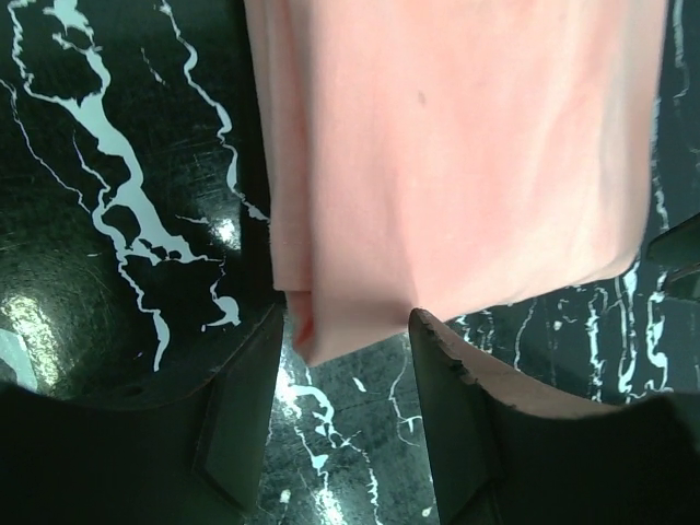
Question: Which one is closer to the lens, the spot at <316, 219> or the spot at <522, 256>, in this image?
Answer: The spot at <316, 219> is closer to the camera.

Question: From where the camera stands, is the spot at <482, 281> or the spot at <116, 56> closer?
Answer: The closer one is the spot at <116, 56>.

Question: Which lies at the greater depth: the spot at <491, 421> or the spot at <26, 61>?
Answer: That would be the spot at <26, 61>.

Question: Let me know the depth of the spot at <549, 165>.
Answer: Depth: 19.0 centimeters.

